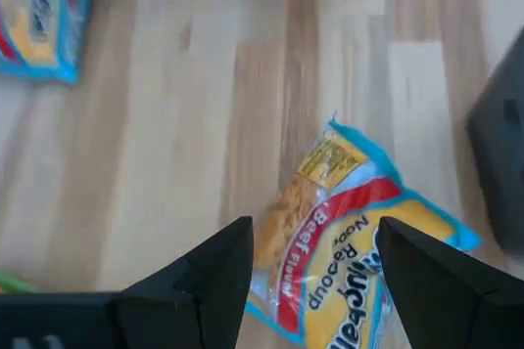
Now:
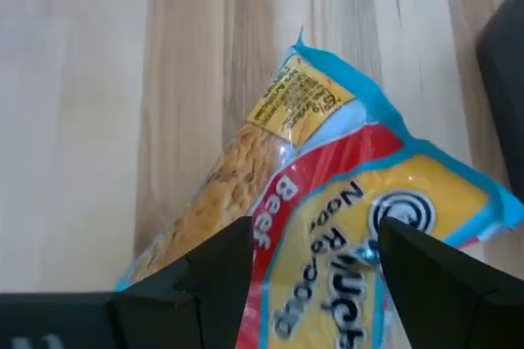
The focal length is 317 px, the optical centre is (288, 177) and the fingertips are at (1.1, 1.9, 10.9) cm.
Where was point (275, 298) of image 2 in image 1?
[310, 284]
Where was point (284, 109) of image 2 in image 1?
[321, 166]
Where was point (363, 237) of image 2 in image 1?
[368, 251]
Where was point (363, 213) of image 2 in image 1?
[369, 236]
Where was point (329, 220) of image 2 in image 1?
[347, 239]
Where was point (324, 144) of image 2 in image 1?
[346, 190]
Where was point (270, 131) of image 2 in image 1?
[312, 180]
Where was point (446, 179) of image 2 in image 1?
[426, 217]
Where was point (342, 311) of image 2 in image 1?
[352, 297]
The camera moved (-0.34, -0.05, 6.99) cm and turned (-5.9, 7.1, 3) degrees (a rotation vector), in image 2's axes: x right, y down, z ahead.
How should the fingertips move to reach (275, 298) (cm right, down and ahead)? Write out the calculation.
Same point in image 1: (310, 284)
Lens distortion: small
With the camera's turn undone = (310, 284) rotated by (5.9, -7.1, -3) degrees = (275, 248)
Parallax in y = 248 - 298 = -50 px
Pixels from centre = 248 - 177 = 71 px
Depth = (focal length * move down - pixels from centre * move ahead) / parallax = (317 * (-0.05) - 71 * 6.99) / (-50) = (-15.85 - 496.29) / (-50) = -512.14 / (-50) = 10.2 cm
Right of the camera = (x - centre x) * depth / focal length = (275 - 288) * 10.2 / 317 = -0.4 cm
Down from the camera = (y - centre y) * depth / focal length = (298 - 177) * 10.2 / 317 = 3.9 cm
From the fingertips = (right, down, depth) - fingertips = (-0.4, 3.9, 10.2) - (1.1, 1.9, 10.9) = (-1.5, 2.0, -0.7) cm
Is that point where the fingertips would close? maybe
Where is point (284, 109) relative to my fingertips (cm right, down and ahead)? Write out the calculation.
Same point in image 1: (321, 166)
Lens distortion: small
With the camera's turn undone = (321, 166) rotated by (5.9, -7.1, -3) degrees = (280, 133)
Parallax in y = 133 - 109 = 24 px
Pixels from centre = 133 - 177 = -44 px
Depth = (focal length * move down - pixels from centre * move ahead) / parallax = (317 * (-0.05) - (-44) * 6.99) / 24 = (-15.85 - (-307.56)) / 24 = 291.71 / 24 = 12.2 cm
Right of the camera = (x - centre x) * depth / focal length = (284 - 288) * 12.2 / 317 = -0.2 cm
Down from the camera = (y - centre y) * depth / focal length = (109 - 177) * 12.2 / 317 = -2.6 cm
From the fingertips = (right, down, depth) - fingertips = (-0.2, -2.6, 12.2) - (1.1, 1.9, 10.9) = (-1.3, -4.5, 1.3) cm
Is that point where the fingertips would close? no
